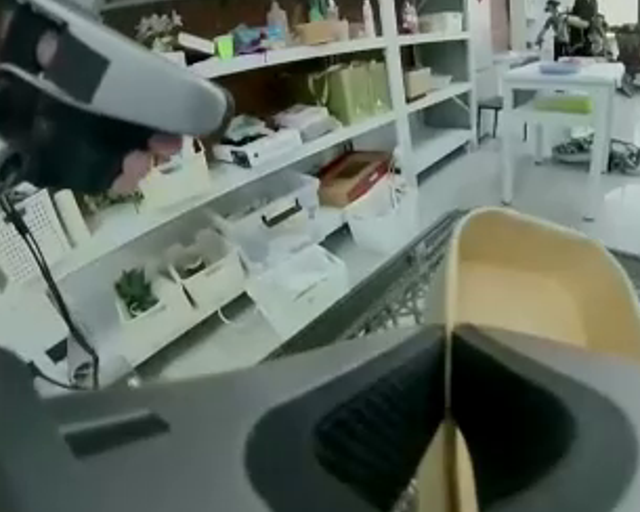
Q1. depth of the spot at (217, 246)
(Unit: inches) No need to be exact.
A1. 60 in

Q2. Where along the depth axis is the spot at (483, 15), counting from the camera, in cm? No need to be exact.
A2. 191 cm

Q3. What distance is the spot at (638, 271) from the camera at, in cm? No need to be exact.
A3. 31 cm

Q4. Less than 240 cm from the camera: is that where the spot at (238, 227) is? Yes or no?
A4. yes

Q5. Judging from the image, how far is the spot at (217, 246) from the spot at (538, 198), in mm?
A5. 1760 mm

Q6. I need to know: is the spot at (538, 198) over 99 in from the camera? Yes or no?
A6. no

